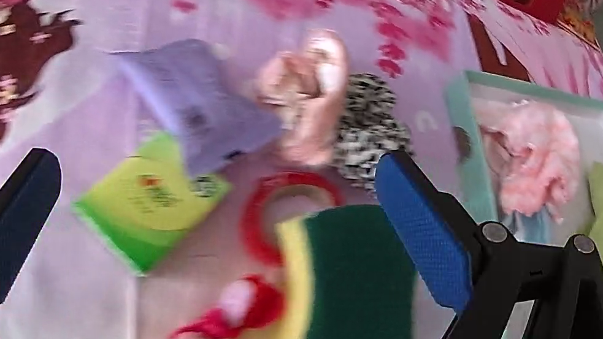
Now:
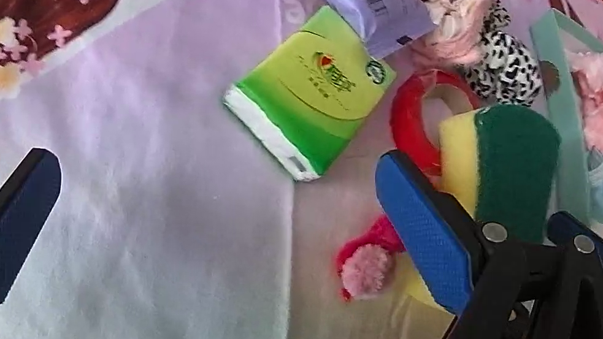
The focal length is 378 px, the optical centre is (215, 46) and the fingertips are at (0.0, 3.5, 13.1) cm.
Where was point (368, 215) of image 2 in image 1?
[205, 304]
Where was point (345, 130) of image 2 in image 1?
[166, 238]
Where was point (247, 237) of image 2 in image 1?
[97, 317]
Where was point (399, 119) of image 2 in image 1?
[245, 220]
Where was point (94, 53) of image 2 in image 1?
out of view
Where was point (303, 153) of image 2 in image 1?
[129, 258]
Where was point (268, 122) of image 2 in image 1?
[100, 234]
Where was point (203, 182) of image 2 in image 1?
[62, 275]
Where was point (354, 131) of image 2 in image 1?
[180, 238]
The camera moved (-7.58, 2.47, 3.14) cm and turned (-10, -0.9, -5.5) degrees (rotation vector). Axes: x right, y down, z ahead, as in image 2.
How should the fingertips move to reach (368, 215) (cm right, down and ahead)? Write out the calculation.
Same point in image 1: (205, 304)
Lens distortion: too large to triangulate
Estimated depth ≈ 13.9 cm
Right of the camera ≈ 6.5 cm
Down from the camera ≈ 7.1 cm
From the fingertips = (right, down, depth) − fingertips = (6.5, 7.1, 13.9) − (0.0, 3.5, 13.1) = (6.5, 3.6, 0.8) cm
Would the fingertips close on that exact spot? no
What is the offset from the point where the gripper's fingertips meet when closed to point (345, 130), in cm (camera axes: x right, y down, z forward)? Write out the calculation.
Same point in image 1: (166, 238)
Lens distortion: too large to triangulate
Estimated depth ≈ 13.5 cm
Right of the camera ≈ 4.9 cm
Down from the camera ≈ 3.2 cm
From the fingertips = (right, down, depth) − fingertips = (4.9, 3.2, 13.5) − (0.0, 3.5, 13.1) = (4.9, -0.3, 0.4) cm
Would the fingertips close on that exact spot? maybe
